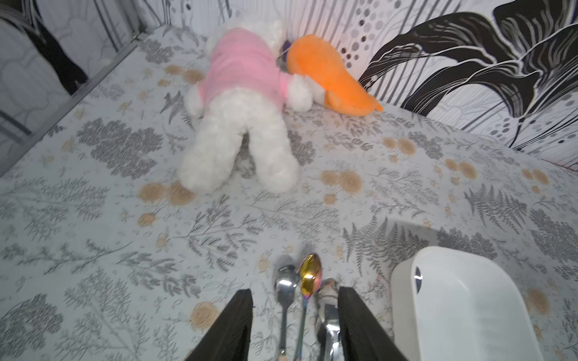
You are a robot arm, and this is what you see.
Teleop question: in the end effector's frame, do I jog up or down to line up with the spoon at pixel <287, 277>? Down.
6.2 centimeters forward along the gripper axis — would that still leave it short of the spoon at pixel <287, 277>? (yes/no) Yes.
